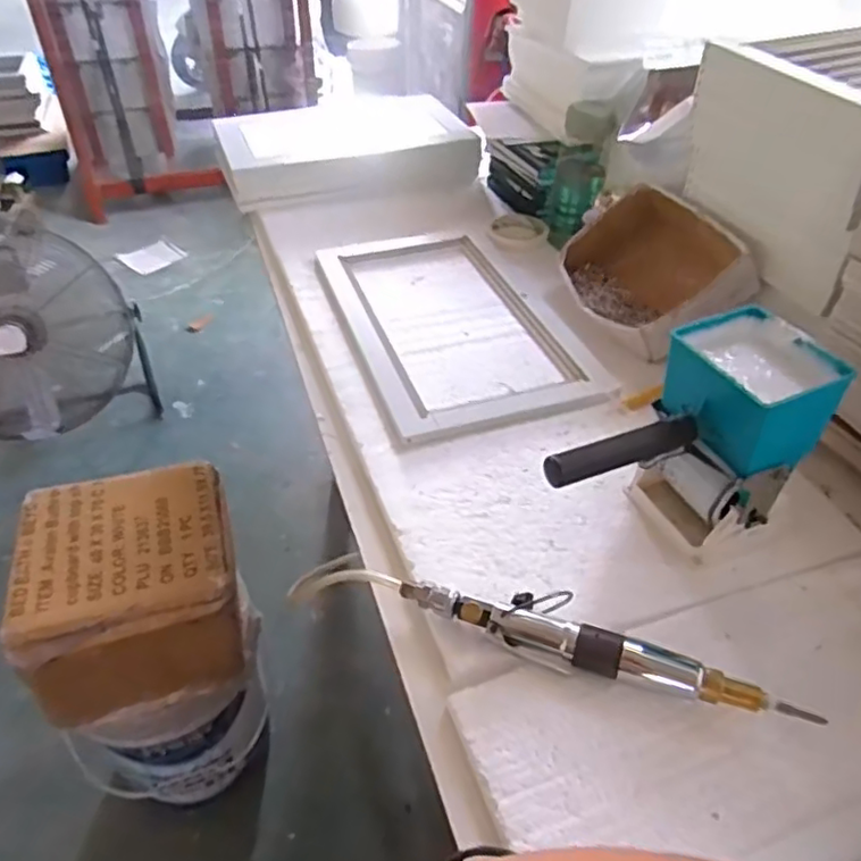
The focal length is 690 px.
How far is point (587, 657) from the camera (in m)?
0.51
